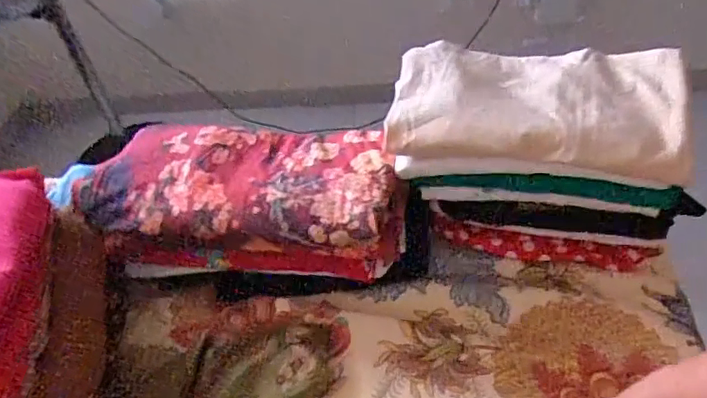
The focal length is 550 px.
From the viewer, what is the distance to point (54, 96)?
4.525ft

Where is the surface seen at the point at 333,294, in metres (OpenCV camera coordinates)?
(-0.021, 0.101, 0.586)

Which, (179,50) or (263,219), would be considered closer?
(263,219)

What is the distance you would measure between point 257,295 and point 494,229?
0.266 metres

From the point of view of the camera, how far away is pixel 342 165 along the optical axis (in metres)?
0.568

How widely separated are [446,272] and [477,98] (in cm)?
18.7

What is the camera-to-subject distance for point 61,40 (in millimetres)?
1257

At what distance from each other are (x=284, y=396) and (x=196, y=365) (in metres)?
0.102

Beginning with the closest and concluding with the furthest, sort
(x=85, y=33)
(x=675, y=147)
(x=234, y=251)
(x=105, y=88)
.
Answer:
(x=675, y=147)
(x=234, y=251)
(x=85, y=33)
(x=105, y=88)

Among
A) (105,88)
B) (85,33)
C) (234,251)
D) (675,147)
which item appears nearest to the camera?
(675,147)

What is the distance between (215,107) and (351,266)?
1.097 meters

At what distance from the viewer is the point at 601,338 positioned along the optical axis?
532 mm

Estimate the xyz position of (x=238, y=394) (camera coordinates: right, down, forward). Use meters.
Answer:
(-0.109, 0.186, 0.525)

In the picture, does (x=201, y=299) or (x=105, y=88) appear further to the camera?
(x=105, y=88)

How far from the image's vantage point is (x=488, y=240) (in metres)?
0.598

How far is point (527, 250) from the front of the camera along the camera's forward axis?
589 millimetres

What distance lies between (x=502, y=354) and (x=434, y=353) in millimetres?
66

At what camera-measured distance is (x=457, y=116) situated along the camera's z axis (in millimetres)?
517

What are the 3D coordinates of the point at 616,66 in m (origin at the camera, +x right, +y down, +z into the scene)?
(0.254, -0.128, 0.533)

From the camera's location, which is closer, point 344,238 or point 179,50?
point 344,238

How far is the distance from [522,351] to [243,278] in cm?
29.7

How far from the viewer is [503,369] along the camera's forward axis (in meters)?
0.525

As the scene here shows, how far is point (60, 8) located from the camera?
118.5 cm
